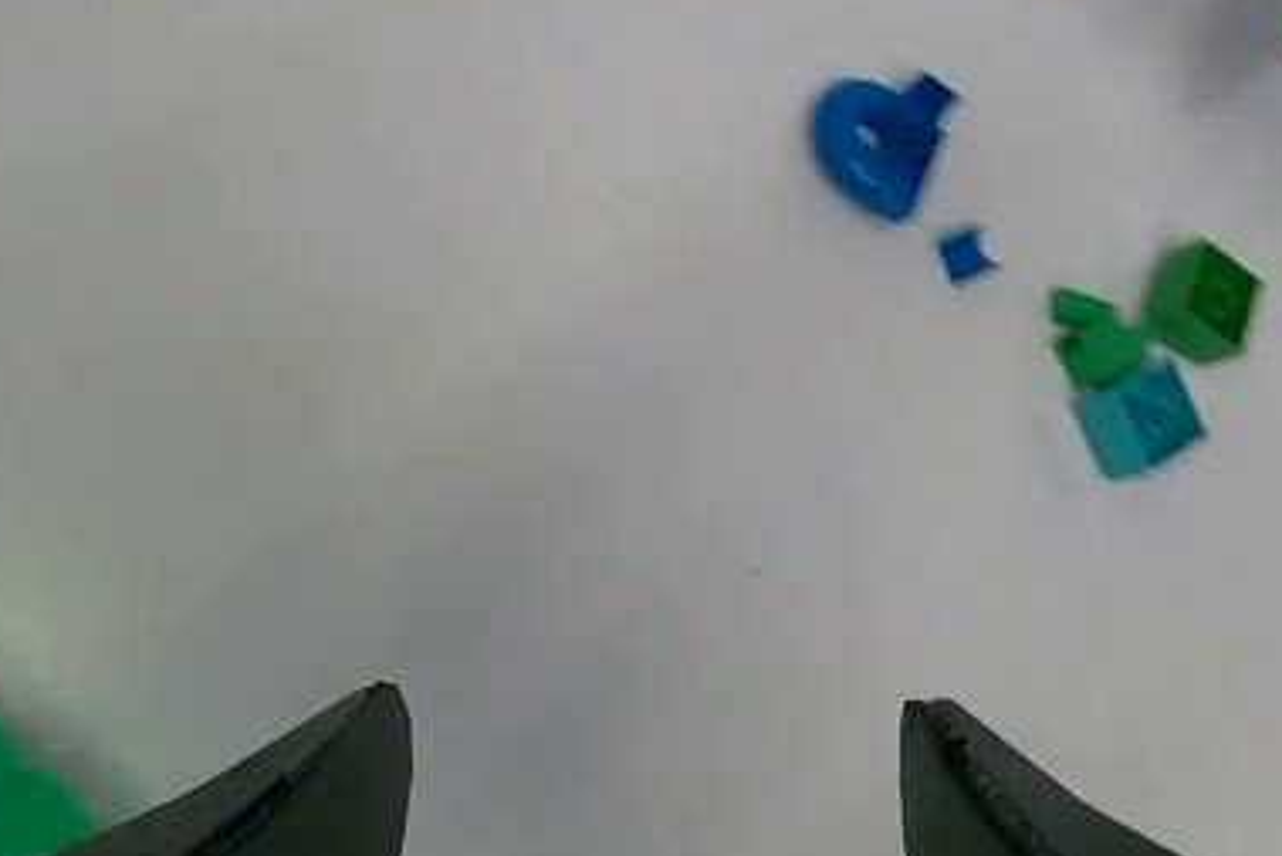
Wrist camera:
Which image direction, left or right, takes a centred tool away from the blue lego at (1138, 428)? Left.
For a person standing where the camera is and facing the same way, which hand, right or left, is farther from the green brick at (1199, 309)? Left.
